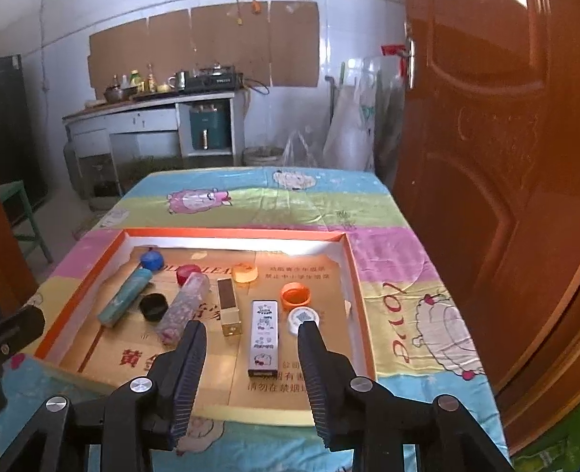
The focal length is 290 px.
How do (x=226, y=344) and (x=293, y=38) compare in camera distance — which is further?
(x=293, y=38)

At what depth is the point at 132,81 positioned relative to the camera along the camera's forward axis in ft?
5.757

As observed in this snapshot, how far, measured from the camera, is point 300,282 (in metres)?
0.326

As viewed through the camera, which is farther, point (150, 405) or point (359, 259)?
point (359, 259)

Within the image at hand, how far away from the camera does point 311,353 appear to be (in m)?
0.093

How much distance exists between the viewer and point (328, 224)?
0.449 metres

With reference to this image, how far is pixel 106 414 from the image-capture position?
53 mm

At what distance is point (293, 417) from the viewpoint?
0.177 metres

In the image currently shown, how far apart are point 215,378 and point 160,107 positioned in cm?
168.4

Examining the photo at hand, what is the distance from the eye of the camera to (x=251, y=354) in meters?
0.231

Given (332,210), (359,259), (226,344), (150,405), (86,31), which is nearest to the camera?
(150,405)

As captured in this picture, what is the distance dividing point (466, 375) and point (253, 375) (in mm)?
206

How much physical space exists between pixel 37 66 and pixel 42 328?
302.0 centimetres

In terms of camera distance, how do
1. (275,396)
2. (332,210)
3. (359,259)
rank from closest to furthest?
(275,396) < (359,259) < (332,210)

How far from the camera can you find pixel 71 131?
1.510 metres

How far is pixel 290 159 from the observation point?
1349 mm

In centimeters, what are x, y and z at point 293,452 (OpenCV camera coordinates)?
(0.7, 15.4, 17.0)

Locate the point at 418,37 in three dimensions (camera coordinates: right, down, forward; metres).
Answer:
(0.437, -0.642, 0.729)

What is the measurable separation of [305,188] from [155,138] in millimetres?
1717

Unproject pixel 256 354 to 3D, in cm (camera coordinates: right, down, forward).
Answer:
(-2.7, 9.9, 23.1)

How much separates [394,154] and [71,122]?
2.056 meters

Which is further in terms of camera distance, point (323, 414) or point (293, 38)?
point (293, 38)

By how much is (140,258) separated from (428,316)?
0.365 meters
